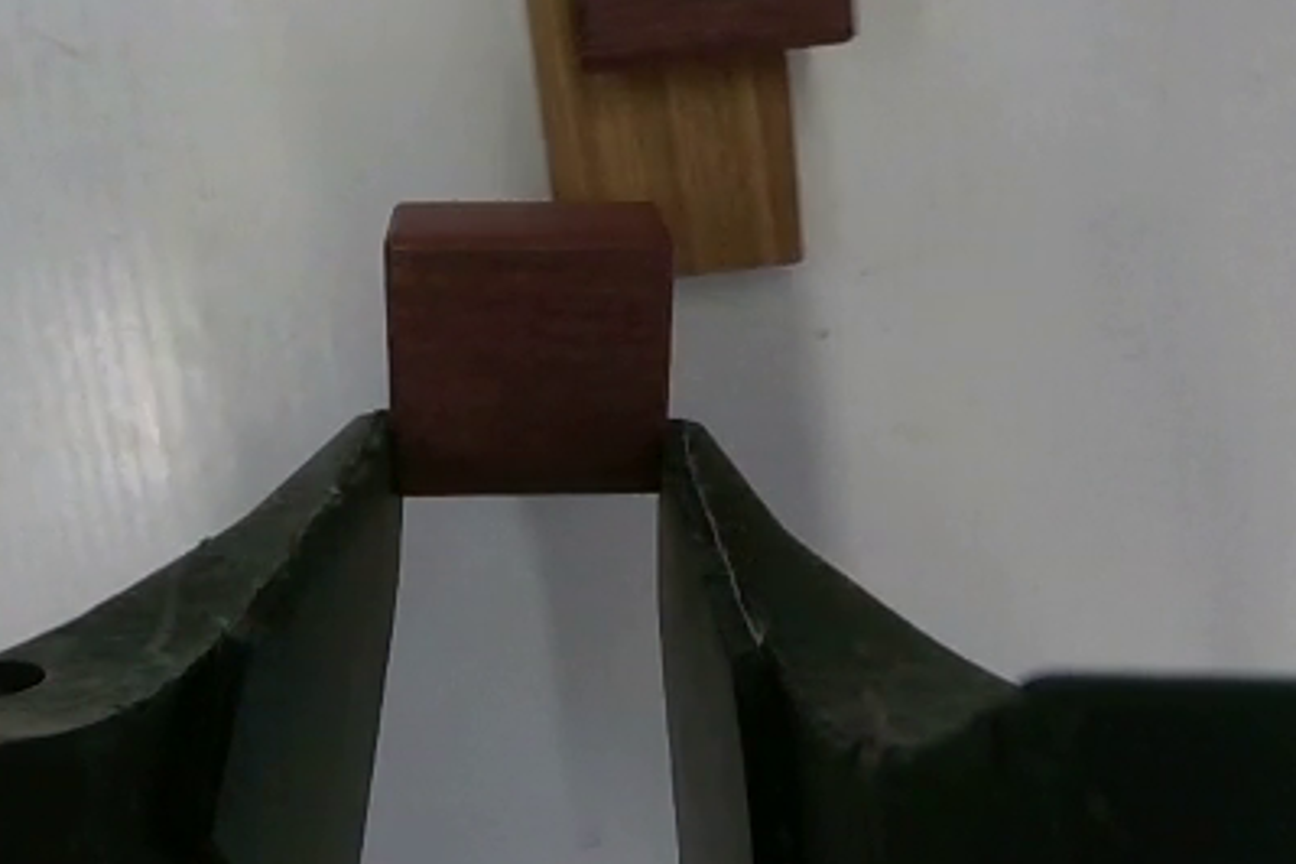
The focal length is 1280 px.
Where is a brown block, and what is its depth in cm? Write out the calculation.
Position in the image: (531, 310)
Opposite edges: (529, 206), (529, 492)
Apparent size = 492 - 206 = 286 px
Physical size: about 3.1 cm
Distance = focal length * physical size / apparent size = 1280 * 3.1 / 286 = 13.9 cm
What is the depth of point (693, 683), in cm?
9.9
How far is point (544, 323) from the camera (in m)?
0.132
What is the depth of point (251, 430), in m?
0.178
